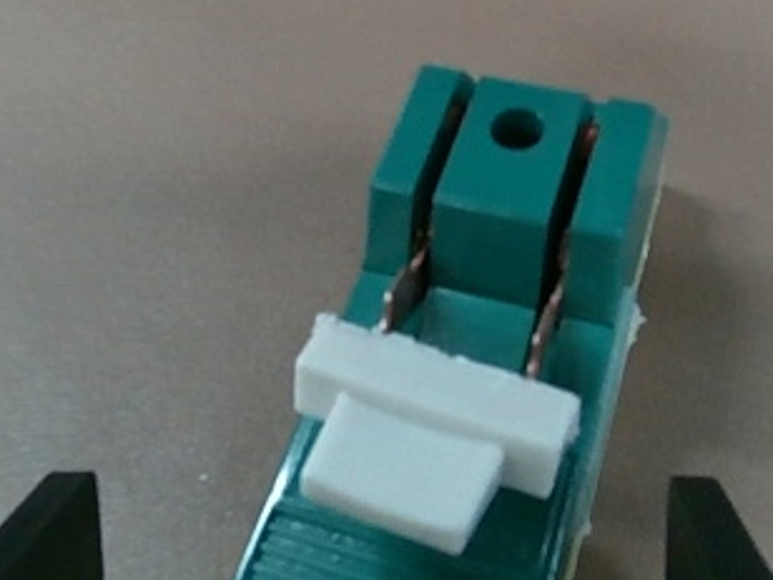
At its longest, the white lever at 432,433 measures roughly 0.037 m.
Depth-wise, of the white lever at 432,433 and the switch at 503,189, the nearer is the white lever.
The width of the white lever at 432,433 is 0.024 m.
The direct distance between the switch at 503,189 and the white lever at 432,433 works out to 0.041 m.
